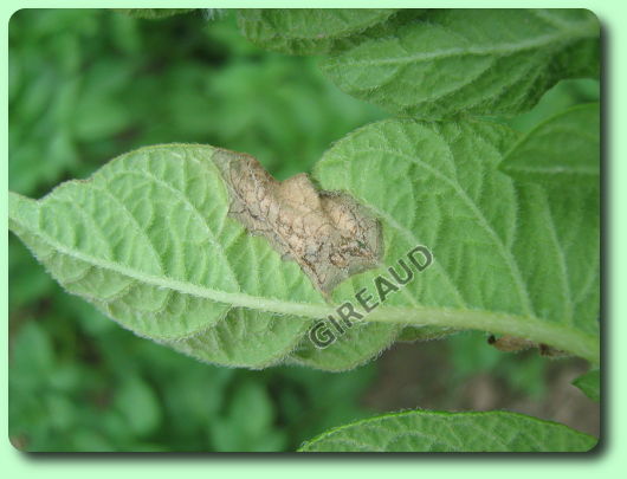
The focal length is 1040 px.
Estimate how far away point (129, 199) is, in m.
0.121
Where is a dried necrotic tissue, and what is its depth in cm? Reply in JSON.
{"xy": [302, 221], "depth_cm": 12.1}
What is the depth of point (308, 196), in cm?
12.1
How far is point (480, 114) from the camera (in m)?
0.116
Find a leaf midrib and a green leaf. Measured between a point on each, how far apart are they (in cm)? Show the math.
Leaf midrib: pixel (381, 314), depth ≈ 11.8 cm
Green leaf: pixel (275, 305), depth ≈ 12.0 cm
Gap in the image plane ≈ 1.2 cm
Depth gap = 12.0 - 11.8 = 0.2 cm
Straight-line distance = sqrt(gap in the image plane^2 + depth gap^2) = sqrt(1.2^2 + 0.2^2) = 1.2 cm
